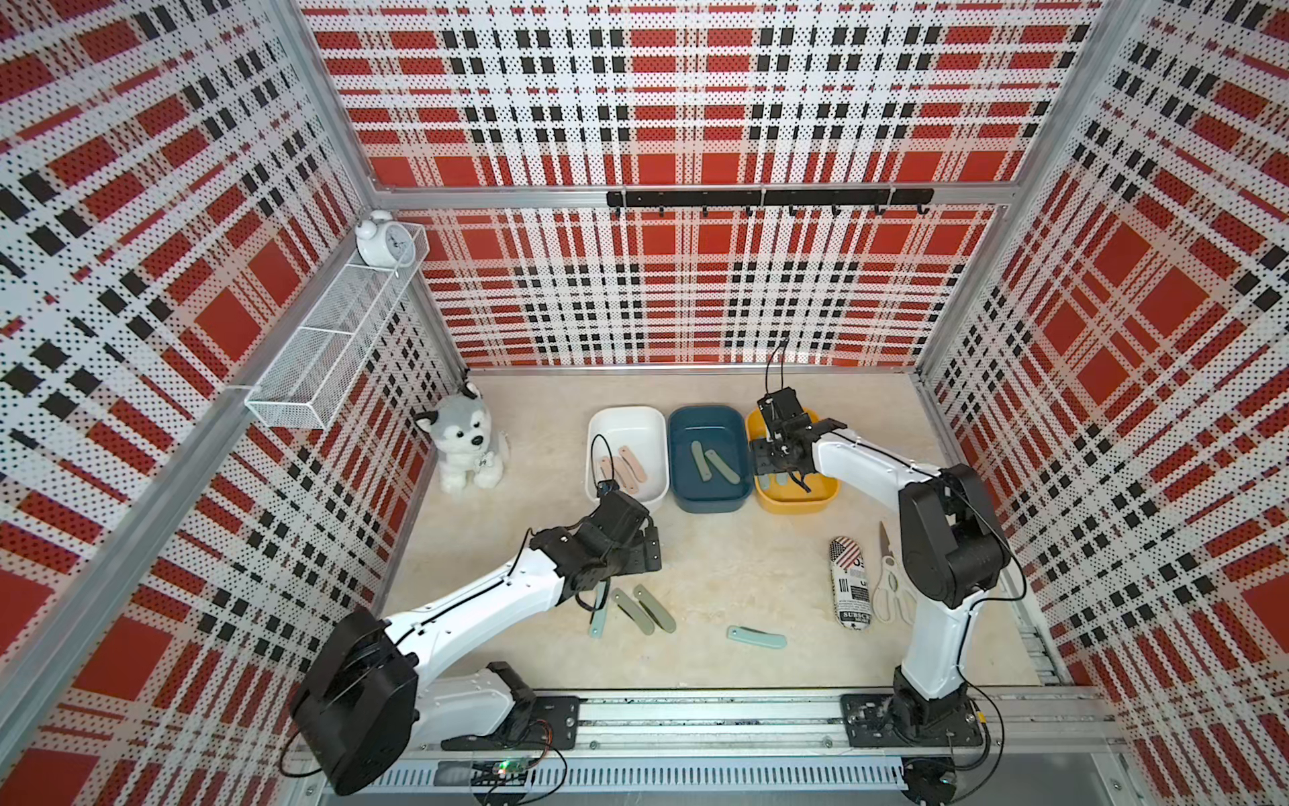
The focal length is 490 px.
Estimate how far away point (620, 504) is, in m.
0.649
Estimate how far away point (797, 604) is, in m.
0.868
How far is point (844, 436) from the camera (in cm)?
66.8
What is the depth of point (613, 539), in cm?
64.2
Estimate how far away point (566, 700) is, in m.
0.767
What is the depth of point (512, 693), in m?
0.641
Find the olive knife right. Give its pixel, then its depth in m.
(733, 476), 1.030 m
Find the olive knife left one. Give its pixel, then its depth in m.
(642, 620), 0.852 m
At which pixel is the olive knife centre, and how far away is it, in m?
(697, 449), 1.076 m
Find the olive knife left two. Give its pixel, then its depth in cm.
(667, 623), 84.5 cm
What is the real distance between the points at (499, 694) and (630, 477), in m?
0.490
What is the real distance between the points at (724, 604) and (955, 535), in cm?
46.0
